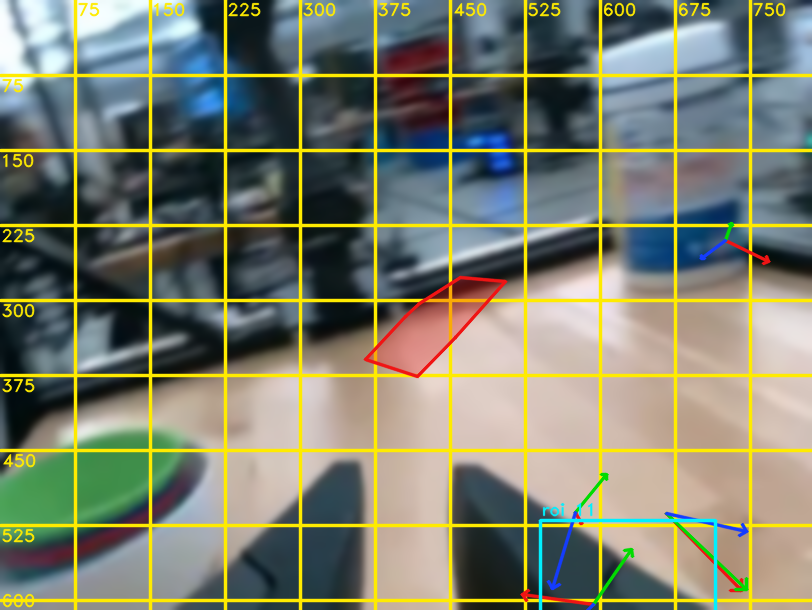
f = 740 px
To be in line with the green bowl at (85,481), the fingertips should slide 186 mm to the left.
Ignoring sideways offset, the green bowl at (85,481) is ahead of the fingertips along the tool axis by 339 mm.
